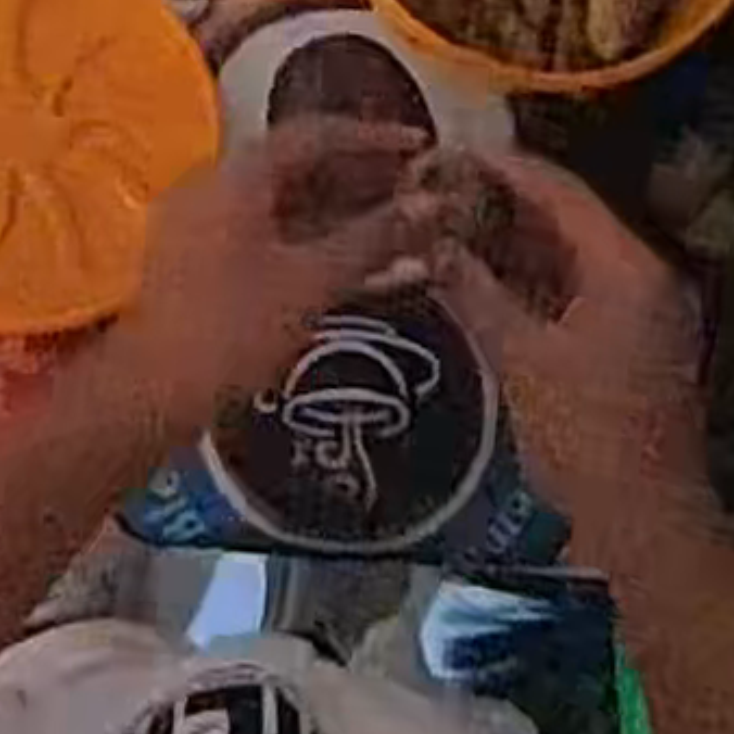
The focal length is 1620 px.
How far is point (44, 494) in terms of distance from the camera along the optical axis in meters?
0.568

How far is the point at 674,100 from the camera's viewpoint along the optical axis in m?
0.778

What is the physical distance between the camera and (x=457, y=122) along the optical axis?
807mm

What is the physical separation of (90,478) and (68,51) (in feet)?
0.900

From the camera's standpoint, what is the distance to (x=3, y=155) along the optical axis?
75.4cm

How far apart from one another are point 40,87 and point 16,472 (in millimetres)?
263

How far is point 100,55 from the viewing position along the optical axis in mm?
773

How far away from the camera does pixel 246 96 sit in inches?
31.16

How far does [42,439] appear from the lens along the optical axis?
1.862 feet

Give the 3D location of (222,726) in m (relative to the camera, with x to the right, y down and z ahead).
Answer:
(-0.039, 0.095, 0.439)

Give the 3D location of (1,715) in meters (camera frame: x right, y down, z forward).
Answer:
(-0.114, 0.108, 0.510)

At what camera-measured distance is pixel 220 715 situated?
1.462 ft

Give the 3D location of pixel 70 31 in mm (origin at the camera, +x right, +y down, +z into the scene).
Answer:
(-143, -162, 769)

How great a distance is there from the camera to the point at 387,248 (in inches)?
25.00
